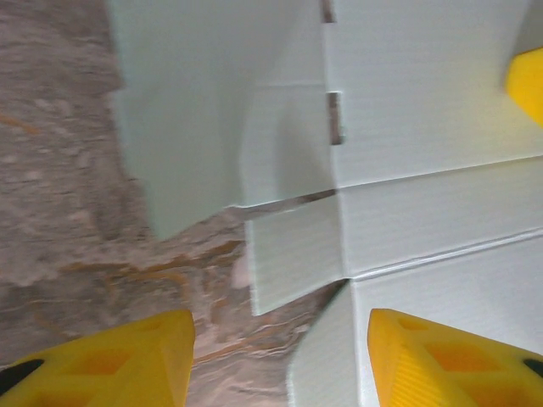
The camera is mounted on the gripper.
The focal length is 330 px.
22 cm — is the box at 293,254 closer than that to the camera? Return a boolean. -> true
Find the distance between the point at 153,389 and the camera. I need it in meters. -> From where the picture was taken, the point at 153,389 is about 0.066 m away.
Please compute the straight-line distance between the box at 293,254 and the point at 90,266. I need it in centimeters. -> The estimated distance from the point at 90,266 to the box at 293,254 is 7.5 cm.
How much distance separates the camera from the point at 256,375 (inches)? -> The z-distance from the camera to the point at 256,375 is 5.5 in.
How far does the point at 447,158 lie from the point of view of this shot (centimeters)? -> The camera is separated from the point at 447,158 by 15.0 cm.
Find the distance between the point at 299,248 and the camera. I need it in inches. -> The estimated depth of the point at 299,248 from the camera is 5.4 in.
